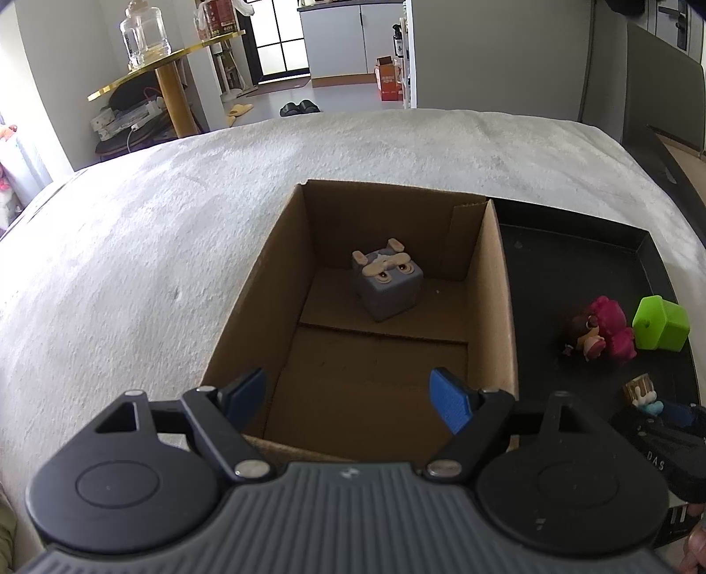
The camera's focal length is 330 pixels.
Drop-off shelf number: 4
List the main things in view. Cardboard box, black tray, small toys, gripper, table, shoes, plastic jug
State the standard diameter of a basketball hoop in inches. 18 inches
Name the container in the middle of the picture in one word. Box
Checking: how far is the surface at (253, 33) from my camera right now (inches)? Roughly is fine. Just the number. 93
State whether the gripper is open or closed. The gripper is open.
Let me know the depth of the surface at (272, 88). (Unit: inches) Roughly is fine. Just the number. 103
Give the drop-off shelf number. Shelf 4
